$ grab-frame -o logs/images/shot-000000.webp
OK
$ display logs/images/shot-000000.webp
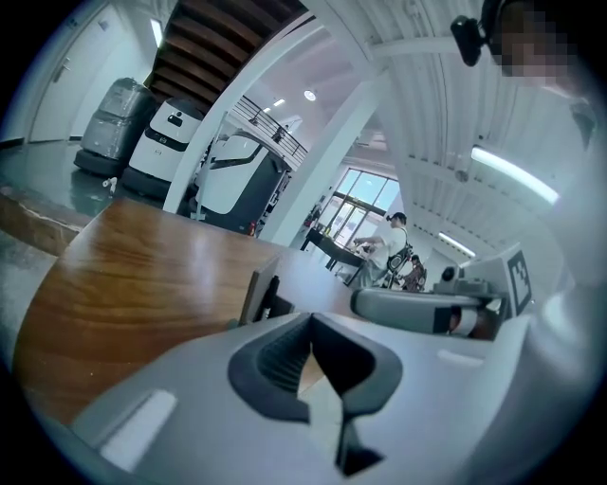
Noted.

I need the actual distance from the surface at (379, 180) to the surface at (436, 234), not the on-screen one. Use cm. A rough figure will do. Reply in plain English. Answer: About 298 cm, straight-line.
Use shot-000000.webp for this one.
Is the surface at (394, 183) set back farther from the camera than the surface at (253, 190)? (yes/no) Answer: yes
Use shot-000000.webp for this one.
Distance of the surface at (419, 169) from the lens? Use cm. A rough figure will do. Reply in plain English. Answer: Maybe 177 cm.
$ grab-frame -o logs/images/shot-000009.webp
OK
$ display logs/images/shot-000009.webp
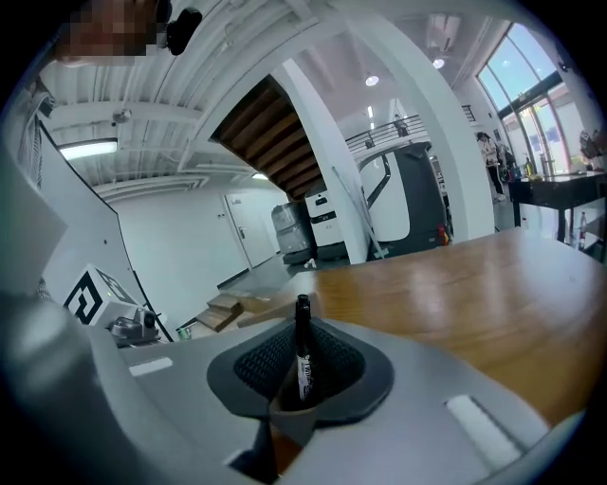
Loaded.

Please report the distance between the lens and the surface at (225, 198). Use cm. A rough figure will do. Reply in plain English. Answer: The camera is 305 cm from the surface at (225, 198).
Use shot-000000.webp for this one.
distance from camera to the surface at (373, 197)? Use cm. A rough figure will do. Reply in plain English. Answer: Around 514 cm.
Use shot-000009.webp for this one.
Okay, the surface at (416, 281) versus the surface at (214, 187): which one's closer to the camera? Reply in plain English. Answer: The surface at (416, 281) is closer.
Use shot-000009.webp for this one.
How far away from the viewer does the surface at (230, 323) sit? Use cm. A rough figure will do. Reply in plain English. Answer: The depth is 177 cm.
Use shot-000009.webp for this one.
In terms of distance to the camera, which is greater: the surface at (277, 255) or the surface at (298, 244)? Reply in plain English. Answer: The surface at (277, 255).
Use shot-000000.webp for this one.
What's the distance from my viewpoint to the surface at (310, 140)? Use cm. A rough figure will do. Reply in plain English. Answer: 468 cm.
